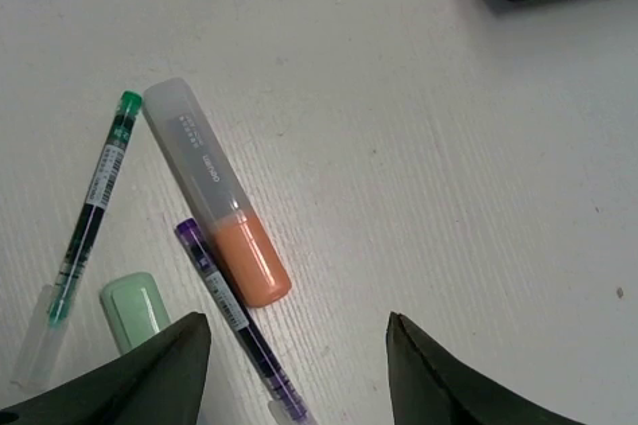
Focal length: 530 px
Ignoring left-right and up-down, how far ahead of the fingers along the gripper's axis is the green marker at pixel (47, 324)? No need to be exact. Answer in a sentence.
The gripper's remaining advance to be level with the green marker at pixel (47, 324) is 4 cm.
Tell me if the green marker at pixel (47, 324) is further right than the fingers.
No.
